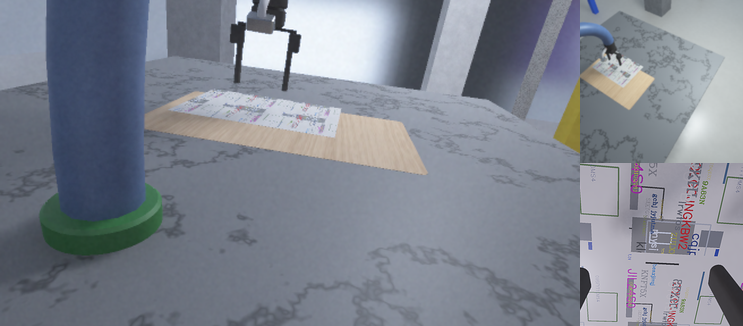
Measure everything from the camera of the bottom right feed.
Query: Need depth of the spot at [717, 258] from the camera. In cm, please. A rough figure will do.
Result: approx. 17 centimetres
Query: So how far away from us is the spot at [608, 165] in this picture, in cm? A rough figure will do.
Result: approx. 13 centimetres
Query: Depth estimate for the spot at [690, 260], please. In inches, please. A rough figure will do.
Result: approx. 7 inches
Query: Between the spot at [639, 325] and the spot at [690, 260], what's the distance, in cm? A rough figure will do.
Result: approx. 10 centimetres
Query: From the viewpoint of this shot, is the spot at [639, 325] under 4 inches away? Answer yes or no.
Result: no
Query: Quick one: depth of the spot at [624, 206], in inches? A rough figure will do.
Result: approx. 6 inches
